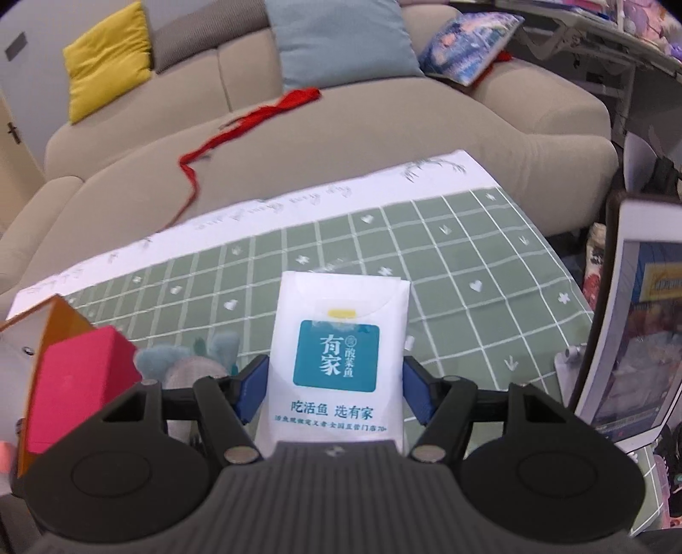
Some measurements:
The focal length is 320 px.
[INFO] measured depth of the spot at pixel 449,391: 9.4 cm
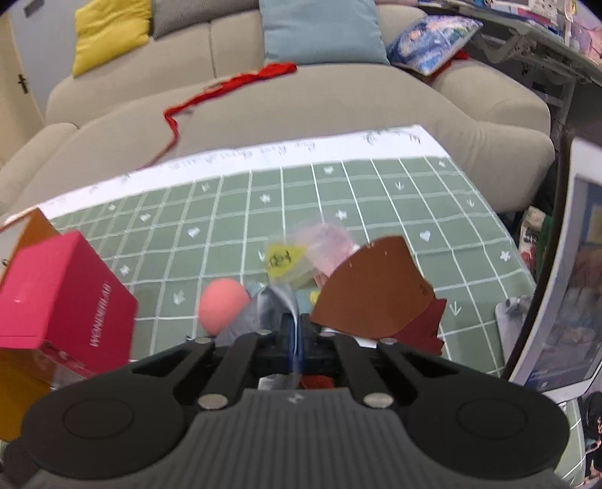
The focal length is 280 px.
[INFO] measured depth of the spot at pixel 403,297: 23.4 cm
